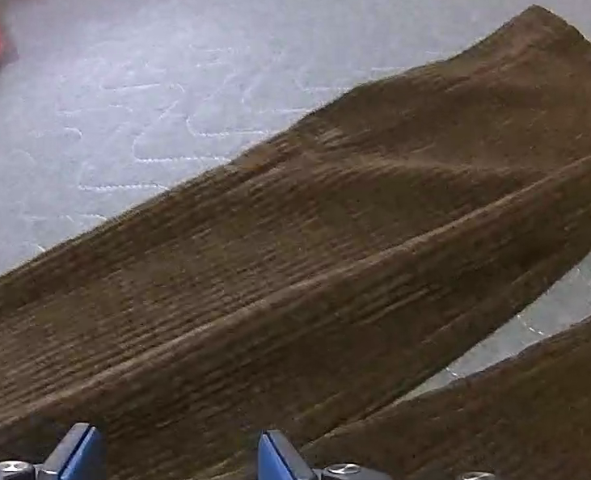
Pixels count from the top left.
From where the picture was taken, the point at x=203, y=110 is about 56.3 cm away.
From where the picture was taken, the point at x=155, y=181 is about 49.6 cm away.
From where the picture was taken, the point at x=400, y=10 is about 65.2 cm away.
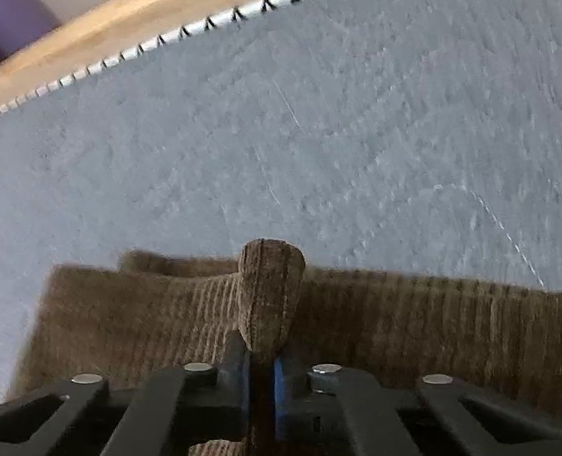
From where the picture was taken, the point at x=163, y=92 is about 46.0 cm away.
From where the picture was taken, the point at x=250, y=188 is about 31.8 cm away.
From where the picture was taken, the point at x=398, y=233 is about 24.1 cm away.
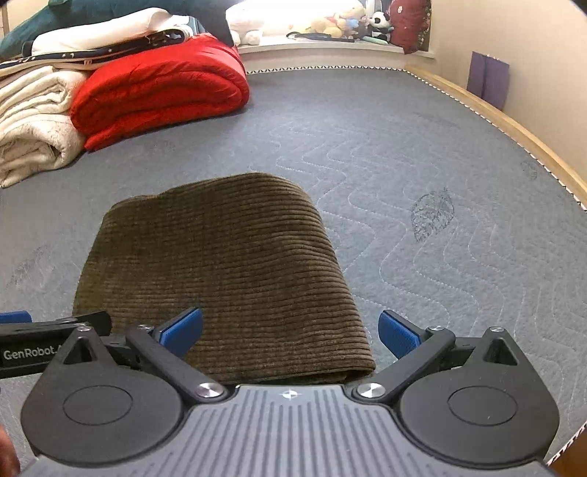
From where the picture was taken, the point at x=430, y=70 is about 117.8 cm away.
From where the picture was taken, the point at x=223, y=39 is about 78.6 cm away.
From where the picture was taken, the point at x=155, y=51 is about 65.9 cm away.
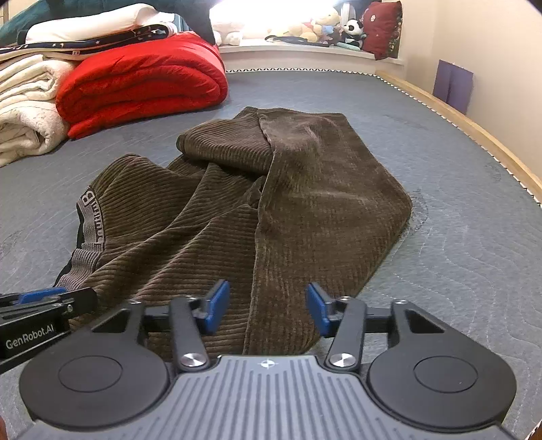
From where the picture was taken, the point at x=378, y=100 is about 84.5 cm away.
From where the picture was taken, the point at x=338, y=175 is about 45.5 cm away.
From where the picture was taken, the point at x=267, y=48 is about 108.5 cm away.
